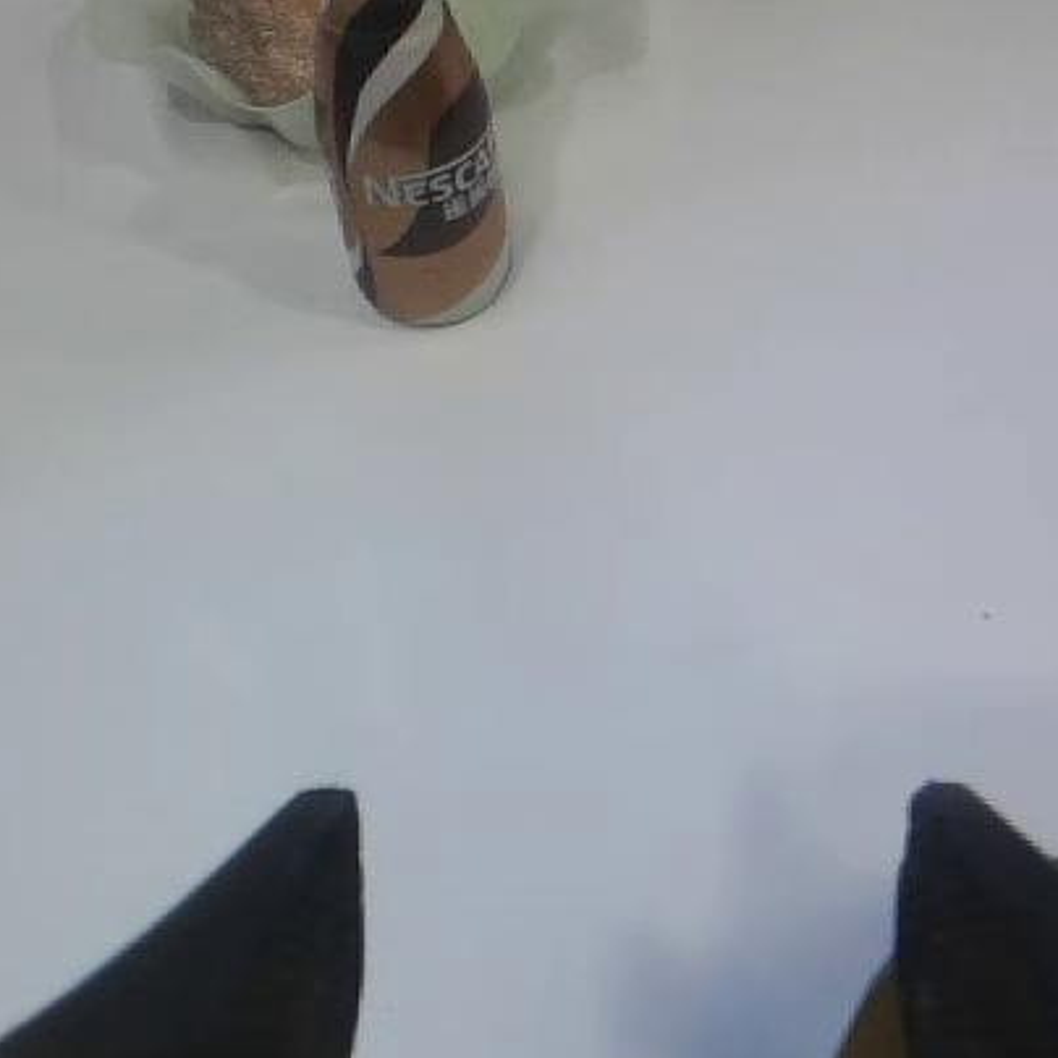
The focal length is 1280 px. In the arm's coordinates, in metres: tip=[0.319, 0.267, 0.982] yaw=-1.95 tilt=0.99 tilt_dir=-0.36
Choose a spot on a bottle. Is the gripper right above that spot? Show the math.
Bottle: at (407, 137)
Spot straight below the gripper: below the picture
Gap right in the picture ≈ -0.072 m
Gap up in the picture ≈ 0.289 m
Picture right, in the arm's axes = (cos(yaw), sin(yaw)) = (cos(-1.95), sin(-1.95)) = (-0.370, -0.929)
Picture up, in the arm's axes = (-sin(yaw), cos(yaw)) = (0.929, -0.370)
Move = gap right · picture right + gap up · picture up = -0.072 · (-0.370, -0.929) + 0.289 · (0.929, -0.370) = (0.295, -0.040) m
Target = tip + move = (0.319, 0.267) + (0.295, -0.040) = (0.614, 0.227) m
Distance to move = √(0.295² + (-0.040)²) = 0.298 m
Lined up (within 0.02 m)? 0.298 ≥ 0.02, so no
